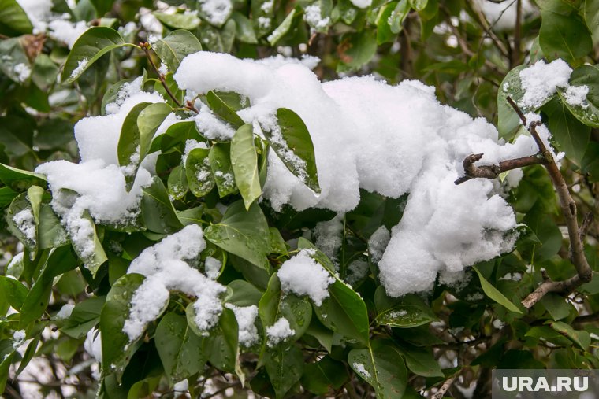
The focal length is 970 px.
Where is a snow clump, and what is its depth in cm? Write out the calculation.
Position in the image: (379, 159)
Edge pixels: (199, 52), (515, 238)
Size in the image = √((515 − 199)² + (238 − 52)²) = 367 px
True size ≈ 29.5 cm
Distance from the camera = focal length × true size / size in the image = 970 × 29.5 / 367 = 78.0 cm
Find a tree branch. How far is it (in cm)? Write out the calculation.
Position in the image: (563, 204)
Edge pixels: (507, 98), (578, 286)
Size in the image = √((578 − 507)² + (286 − 98)²) = 201 px
True size ≈ 15.9 cm
Distance from the camera = focal length × true size / size in the image = 970 × 15.9 / 201 = 76.7 cm
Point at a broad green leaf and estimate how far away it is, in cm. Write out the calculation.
Position in the image: (116, 324)
Edge pixels: (111, 371), (124, 275)
Size in the image = √((124 − 111)² + (371 − 275)²) = 97 px
True size ≈ 6.8 cm
Distance from the camera = focal length × true size / size in the image = 970 × 6.8 / 97 = 68.0 cm
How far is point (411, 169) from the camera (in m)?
0.799
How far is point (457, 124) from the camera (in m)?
0.859
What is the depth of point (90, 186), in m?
0.729
